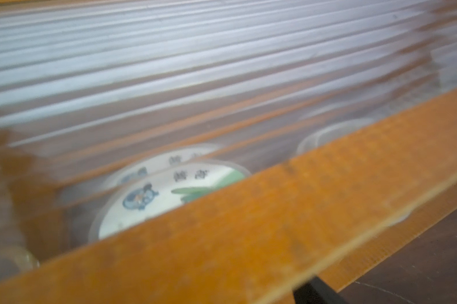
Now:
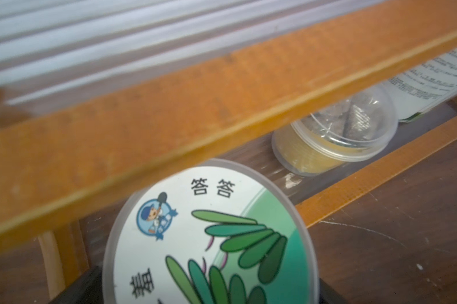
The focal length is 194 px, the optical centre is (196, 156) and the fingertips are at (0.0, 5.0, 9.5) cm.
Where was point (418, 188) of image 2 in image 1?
[434, 245]
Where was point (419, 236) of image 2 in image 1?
[441, 302]
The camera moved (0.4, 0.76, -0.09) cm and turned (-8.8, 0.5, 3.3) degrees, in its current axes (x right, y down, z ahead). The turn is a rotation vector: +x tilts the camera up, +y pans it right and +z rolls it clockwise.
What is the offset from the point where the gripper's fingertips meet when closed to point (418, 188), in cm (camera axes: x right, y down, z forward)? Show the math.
Same point in image 1: (434, 245)
Lens distortion: small, but non-square pixels can throw off triangulation
Estimated depth: about 20.4 cm
Right of the camera: about 23.5 cm
Down from the camera: about 3.1 cm
Offset = (right, down, depth) - fingertips = (23.5, 3.1, 20.4) - (0.0, 5.0, 9.5) = (23.5, -1.9, 10.9) cm
Between the fingers? no
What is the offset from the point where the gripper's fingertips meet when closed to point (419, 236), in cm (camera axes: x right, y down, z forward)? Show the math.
Same point in image 1: (441, 302)
Lens distortion: small, but non-square pixels can throw off triangulation
Estimated depth: about 18.6 cm
Right of the camera: about 21.5 cm
Down from the camera: about 7.1 cm
Offset = (right, down, depth) - fingertips = (21.5, 7.1, 18.6) - (0.0, 5.0, 9.5) = (21.5, 2.1, 9.1) cm
Between the fingers? no
